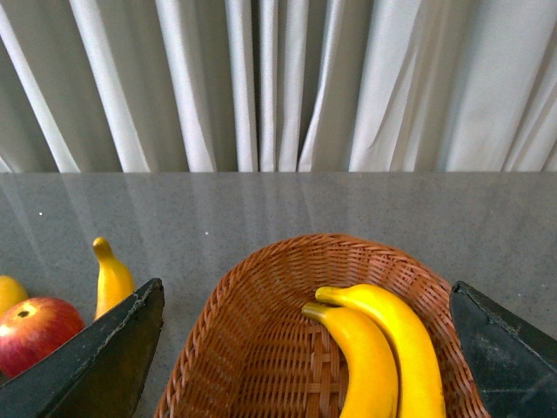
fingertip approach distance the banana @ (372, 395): 3.0 in.
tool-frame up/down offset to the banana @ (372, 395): 6.9 in down.
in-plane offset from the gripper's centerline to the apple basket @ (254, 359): 1.2 in left / 8.5 in down.
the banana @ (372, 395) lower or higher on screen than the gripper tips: Lower.
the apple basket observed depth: 13.0 in.
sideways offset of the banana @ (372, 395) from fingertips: 2.4 in right.
